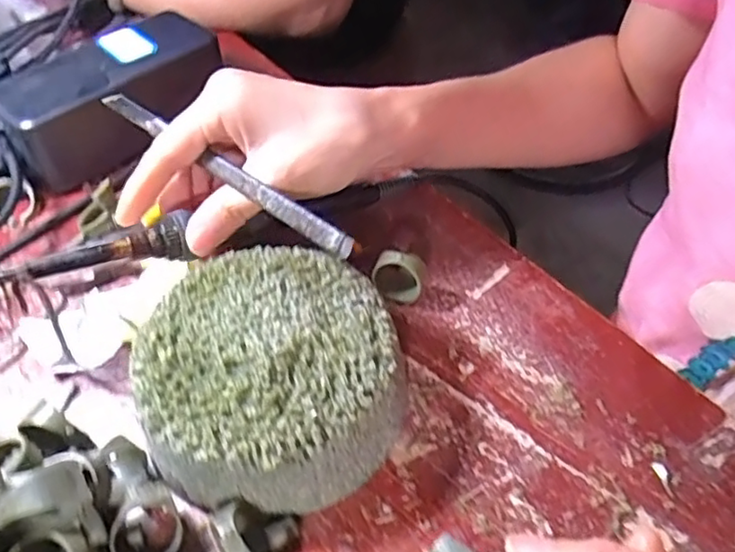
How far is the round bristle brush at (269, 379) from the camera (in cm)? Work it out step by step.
Opposite edges: (129, 375), (406, 375)
Real size parallel to the image plane ≈ 11.3 cm
Apparent size = 406 - 129 = 277 px
Focal length ≈ 630 px
Depth = focal length * real size / apparent size = 630 * 11.3 / 277 = 25.7 cm
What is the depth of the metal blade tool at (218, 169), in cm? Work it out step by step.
Opposite edges: (103, 98), (351, 252)
Real size parallel to the image plane ≈ 13.2 cm
Apparent size = sqrt((351 - 103)^2 + (252 - 98)^2) = 292 px
Depth = focal length * real size / apparent size = 630 * 13.2 / 292 = 28.5 cm
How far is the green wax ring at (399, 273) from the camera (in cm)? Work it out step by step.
Opposite edges: (371, 270), (422, 285)
Real size parallel to the image plane ≈ 2.5 cm
Apparent size = sqrt((422 - 371)^2 + (285 - 270)^2) = 53 px
Depth = focal length * real size / apparent size = 630 * 2.5 / 53 = 29.7 cm
